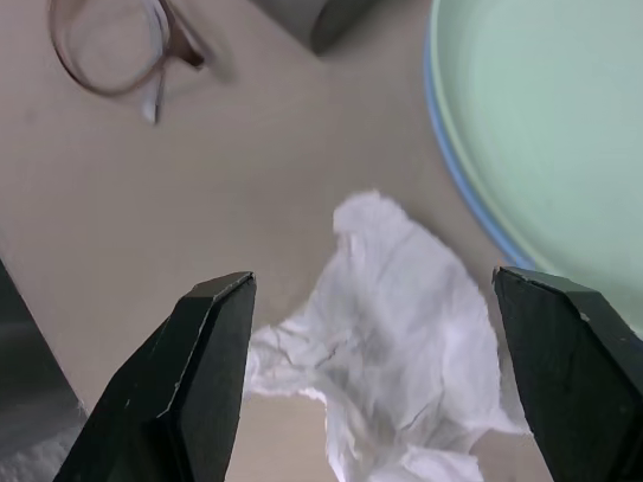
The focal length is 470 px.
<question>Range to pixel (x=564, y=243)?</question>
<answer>6.2 in</answer>
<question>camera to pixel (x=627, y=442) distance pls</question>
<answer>2.5 in</answer>
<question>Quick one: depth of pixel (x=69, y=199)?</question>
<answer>6.1 in</answer>
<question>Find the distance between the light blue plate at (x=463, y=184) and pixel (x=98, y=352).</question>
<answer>5.1 in</answer>
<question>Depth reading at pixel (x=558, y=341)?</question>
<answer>3.0 in</answer>
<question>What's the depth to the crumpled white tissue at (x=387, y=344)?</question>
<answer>5.6 in</answer>
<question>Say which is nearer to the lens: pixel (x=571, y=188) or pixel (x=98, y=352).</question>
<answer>pixel (x=98, y=352)</answer>
